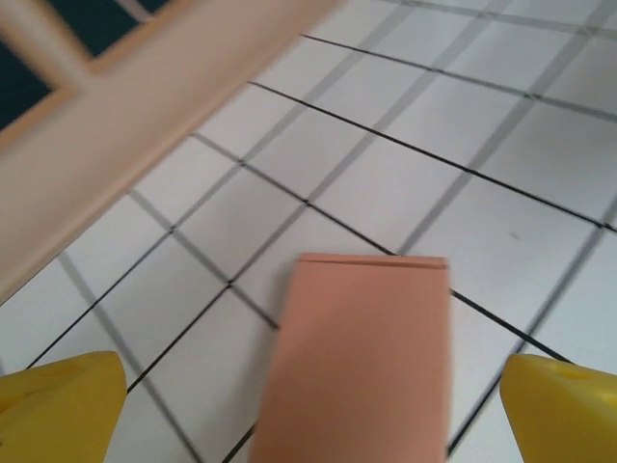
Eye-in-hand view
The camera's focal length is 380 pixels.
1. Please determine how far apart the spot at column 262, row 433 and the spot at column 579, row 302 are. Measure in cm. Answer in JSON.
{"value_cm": 21.2}
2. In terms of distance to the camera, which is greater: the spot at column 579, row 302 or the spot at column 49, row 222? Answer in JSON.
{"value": "spot at column 49, row 222"}
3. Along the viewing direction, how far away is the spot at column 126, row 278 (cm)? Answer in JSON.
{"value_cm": 36.5}
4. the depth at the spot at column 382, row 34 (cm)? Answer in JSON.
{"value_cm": 45.6}
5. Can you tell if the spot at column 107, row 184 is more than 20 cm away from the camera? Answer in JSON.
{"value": true}
